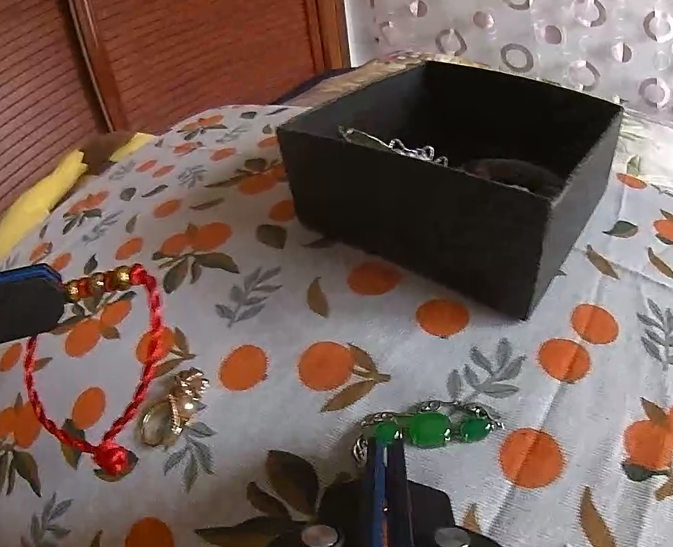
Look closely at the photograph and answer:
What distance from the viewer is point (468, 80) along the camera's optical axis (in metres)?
0.233

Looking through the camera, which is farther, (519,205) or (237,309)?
(237,309)

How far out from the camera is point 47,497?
128 millimetres

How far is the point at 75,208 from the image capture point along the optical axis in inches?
12.56

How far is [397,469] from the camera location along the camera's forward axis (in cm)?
9.4

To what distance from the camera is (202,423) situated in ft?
0.476

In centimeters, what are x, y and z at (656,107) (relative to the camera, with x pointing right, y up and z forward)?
(138.1, 83.5, 142.2)

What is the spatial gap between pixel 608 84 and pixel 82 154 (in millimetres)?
1984

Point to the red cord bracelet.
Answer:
(111, 358)

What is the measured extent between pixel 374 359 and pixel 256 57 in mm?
1132

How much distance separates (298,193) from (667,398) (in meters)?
0.185

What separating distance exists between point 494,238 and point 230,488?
0.123m

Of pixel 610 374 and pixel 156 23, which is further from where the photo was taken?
pixel 156 23

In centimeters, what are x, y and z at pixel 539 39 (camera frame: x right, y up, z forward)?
(87.3, 112.3, 159.1)

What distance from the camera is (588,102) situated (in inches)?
7.37

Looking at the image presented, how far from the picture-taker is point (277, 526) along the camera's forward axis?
0.112 meters

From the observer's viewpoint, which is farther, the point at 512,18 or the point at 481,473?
the point at 512,18

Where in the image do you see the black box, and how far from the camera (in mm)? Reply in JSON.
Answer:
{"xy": [457, 213], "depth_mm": 145}

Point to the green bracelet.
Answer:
(429, 428)

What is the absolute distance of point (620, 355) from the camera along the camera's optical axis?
134mm
